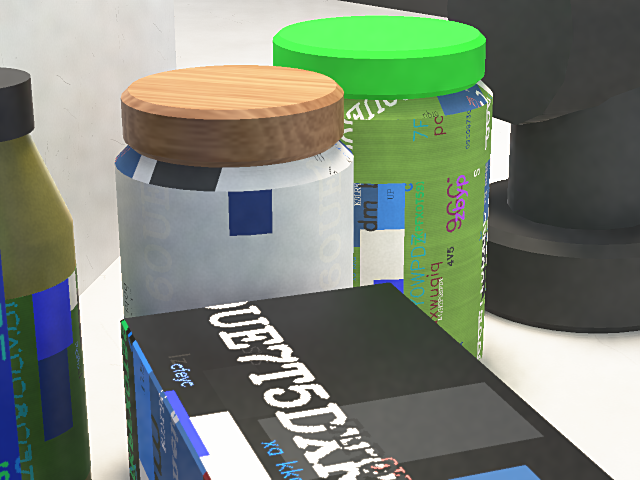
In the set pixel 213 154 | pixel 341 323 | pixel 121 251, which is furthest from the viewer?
pixel 121 251

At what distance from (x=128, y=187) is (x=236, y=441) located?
112 millimetres

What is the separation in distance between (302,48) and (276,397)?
15.9cm

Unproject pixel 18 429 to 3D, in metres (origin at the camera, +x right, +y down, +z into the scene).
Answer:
(-0.076, 0.048, 0.322)

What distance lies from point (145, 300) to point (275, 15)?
2.794 feet

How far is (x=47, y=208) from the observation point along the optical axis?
0.317 metres

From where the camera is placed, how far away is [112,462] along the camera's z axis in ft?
1.261

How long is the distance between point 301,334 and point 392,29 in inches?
6.19

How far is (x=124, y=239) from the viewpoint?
1.133ft

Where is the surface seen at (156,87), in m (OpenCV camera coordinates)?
(-0.044, -0.041, 0.344)

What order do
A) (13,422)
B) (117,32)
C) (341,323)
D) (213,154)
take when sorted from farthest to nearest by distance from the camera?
(117,32) > (213,154) > (341,323) > (13,422)

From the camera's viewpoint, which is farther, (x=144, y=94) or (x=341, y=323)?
(x=144, y=94)

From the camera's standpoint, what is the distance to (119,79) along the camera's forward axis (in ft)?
1.785

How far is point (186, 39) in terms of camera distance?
1052 millimetres

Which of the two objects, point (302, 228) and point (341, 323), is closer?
point (341, 323)

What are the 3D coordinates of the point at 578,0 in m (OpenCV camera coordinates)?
(0.087, -0.081, 0.430)

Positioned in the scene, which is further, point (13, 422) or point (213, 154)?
point (213, 154)

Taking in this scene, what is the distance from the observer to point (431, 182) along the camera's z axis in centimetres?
39.4

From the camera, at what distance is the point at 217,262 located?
1.075ft

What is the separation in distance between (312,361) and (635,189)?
23.7cm

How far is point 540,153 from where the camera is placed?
47.8cm

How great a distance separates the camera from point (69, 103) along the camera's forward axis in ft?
1.608

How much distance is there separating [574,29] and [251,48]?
0.605m
